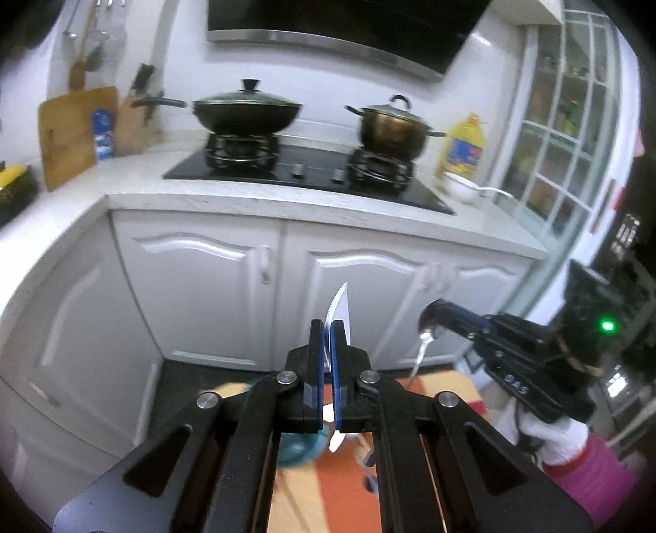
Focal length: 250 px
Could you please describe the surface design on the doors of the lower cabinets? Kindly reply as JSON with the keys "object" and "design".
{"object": "lower cabinet doors", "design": "raised panels with curved, arched top edges"}

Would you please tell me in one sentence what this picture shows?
A robot's black gripper is in the foreground of a kitchen with white cabinets, where two lidded pots sit on a black gas cooktop and another robotic arm is visible on the right.

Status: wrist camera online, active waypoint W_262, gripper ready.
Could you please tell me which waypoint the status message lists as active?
Waypoint W_262

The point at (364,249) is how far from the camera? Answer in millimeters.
about 602 millimeters

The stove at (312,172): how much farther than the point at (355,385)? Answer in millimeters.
about 547 millimeters

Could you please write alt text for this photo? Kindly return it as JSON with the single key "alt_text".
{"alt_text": "Wrist-camera view of a black robot gripper in a kitchen with white cabinets, a pale countertop and two lidded pots on a gas cooktop."}

